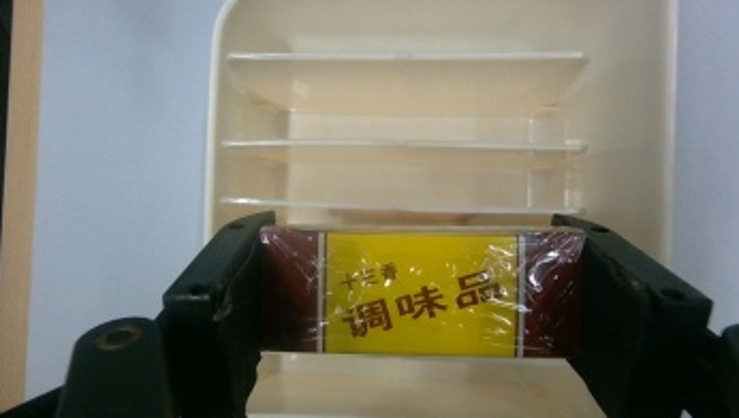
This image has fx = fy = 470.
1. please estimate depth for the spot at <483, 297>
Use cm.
Roughly 8.3 centimeters.
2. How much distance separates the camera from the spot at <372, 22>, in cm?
Roughly 20.9 centimeters.
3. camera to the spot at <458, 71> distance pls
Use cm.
Roughly 17.1 centimeters.
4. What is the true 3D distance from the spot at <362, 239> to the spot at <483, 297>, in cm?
Roughly 2.4 centimeters.
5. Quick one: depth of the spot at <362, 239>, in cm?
Roughly 8.4 centimeters.
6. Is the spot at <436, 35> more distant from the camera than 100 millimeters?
Yes.
